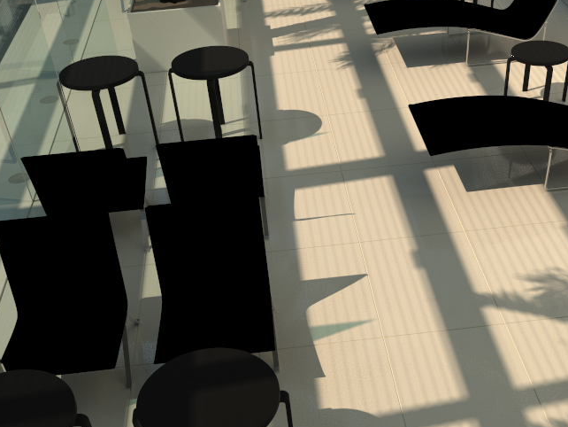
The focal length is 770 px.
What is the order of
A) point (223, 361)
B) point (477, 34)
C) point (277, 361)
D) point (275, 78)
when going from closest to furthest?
point (223, 361) < point (277, 361) < point (275, 78) < point (477, 34)

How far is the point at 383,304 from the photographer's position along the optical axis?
5.30 m

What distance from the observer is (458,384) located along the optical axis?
4.56 metres

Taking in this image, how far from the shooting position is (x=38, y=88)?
6.41 meters

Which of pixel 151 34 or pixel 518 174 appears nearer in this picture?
pixel 518 174

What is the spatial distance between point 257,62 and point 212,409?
6.23 metres

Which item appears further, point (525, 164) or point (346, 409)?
point (525, 164)

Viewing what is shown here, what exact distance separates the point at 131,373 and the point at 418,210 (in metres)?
2.69

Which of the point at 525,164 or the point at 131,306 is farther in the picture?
the point at 525,164

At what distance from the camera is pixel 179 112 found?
324 inches

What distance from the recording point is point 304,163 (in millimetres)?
7109

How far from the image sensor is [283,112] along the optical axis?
8049mm

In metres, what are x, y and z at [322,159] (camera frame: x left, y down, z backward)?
(-0.35, -0.47, -7.14)

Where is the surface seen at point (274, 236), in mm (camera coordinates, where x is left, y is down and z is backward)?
(71, 189, -6134)

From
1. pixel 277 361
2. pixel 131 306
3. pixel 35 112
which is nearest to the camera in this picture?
pixel 277 361

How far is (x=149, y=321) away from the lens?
5.37 metres

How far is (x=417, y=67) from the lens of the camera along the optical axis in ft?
28.6

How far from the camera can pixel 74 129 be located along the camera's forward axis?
807 cm

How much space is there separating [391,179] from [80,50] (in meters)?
4.28

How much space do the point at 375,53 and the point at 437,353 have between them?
200 inches

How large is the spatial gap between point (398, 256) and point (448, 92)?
9.64 ft

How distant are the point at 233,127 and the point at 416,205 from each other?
2.28 meters

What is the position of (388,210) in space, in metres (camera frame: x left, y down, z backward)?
(-0.85, -0.02, -6.33)
